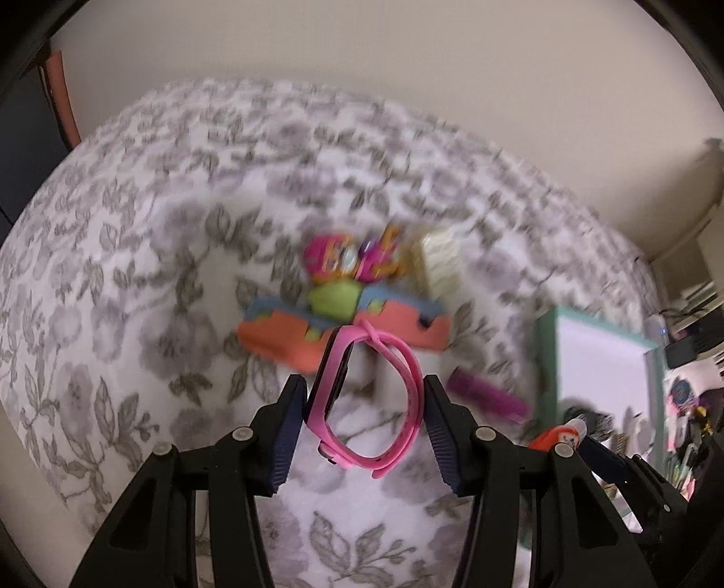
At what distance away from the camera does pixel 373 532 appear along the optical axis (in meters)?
0.149

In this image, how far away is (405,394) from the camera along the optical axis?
0.169 metres

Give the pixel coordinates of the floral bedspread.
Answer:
[113,272]

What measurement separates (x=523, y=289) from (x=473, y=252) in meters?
0.067

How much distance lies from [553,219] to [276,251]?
1.244 ft

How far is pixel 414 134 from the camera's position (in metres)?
0.342

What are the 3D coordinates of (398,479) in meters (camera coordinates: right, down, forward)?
(0.026, 0.119, 0.168)

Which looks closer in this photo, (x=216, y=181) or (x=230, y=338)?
(x=230, y=338)

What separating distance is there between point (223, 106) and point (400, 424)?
1.671 feet

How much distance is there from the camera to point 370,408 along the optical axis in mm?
188

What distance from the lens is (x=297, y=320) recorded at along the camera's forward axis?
7.25 inches

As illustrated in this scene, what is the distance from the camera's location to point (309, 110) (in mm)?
336

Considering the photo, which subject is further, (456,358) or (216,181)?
(216,181)

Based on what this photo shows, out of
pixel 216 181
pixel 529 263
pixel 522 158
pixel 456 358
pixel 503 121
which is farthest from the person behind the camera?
pixel 522 158

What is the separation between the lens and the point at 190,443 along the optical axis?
15.3cm

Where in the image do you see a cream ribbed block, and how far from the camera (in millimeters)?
[437, 263], 199 millimeters

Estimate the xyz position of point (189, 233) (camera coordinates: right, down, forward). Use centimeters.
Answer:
(-16.1, -7.3, 21.9)

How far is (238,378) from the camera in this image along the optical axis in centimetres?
18.0

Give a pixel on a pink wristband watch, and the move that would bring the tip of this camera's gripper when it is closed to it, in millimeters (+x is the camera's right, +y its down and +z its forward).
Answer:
(362, 407), offset (2, 33, 56)

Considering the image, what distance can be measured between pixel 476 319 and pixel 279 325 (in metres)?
0.164
